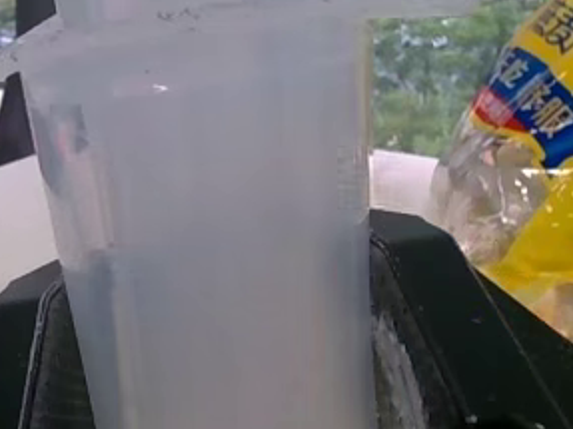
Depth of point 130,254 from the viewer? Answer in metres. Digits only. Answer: 0.075
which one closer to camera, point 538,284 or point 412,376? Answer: point 412,376
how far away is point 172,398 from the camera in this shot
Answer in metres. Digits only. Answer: 0.078
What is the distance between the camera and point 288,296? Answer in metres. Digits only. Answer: 0.077
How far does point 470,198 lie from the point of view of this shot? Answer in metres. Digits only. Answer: 0.360
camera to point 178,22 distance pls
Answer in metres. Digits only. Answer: 0.070
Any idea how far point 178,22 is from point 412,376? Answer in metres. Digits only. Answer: 0.037
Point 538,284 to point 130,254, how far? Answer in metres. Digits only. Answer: 0.280
